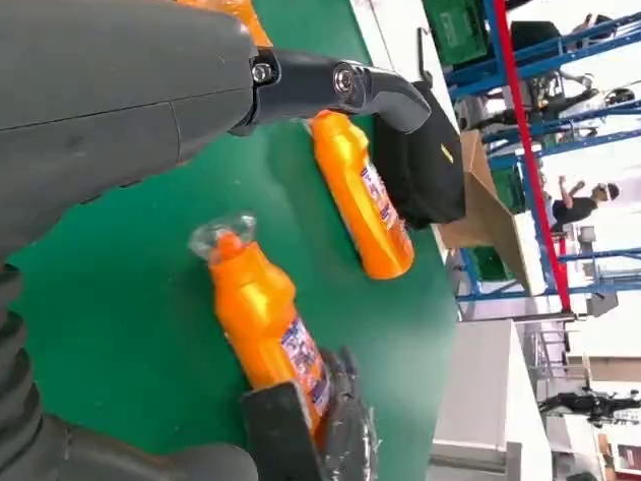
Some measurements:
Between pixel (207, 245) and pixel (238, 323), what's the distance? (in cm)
7.4 centimeters
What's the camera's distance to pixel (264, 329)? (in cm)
38.7 centimeters
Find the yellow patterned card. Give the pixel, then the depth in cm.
I don't see a yellow patterned card.
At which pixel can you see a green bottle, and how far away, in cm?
I don't see any green bottle in this image.
